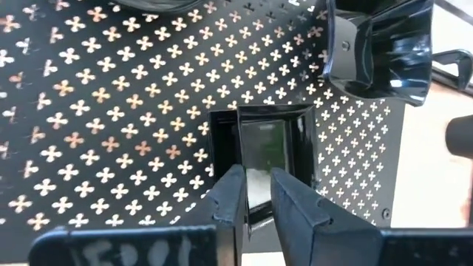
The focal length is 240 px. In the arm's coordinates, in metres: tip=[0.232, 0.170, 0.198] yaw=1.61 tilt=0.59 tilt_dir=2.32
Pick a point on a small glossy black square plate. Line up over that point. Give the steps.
Small glossy black square plate: pixel (260, 159)
Spot straight below the gripper: (227, 168)
Gap right in the image: about 0.021 m
Gap up in the image: about 0.004 m
Image right, in the arm's axes = (cos(yaw), sin(yaw)) = (cos(1.61), sin(1.61)) = (-0.039, 0.999)
Image up, in the arm's axes = (-sin(yaw), cos(yaw)) = (-0.999, -0.039)
Move = gap right * image right + gap up * image up = 0.021 * (-0.039, 0.999) + 0.004 * (-0.999, -0.039) = (-0.005, 0.021) m
Goal = tip + move = (0.232, 0.170) + (-0.005, 0.021) = (0.227, 0.191) m
Length of the move = sqrt((-0.005)^2 + 0.021^2) = 0.022 m
Lined up before the move (within 0.02 m)? 0.022 >= 0.02, so no
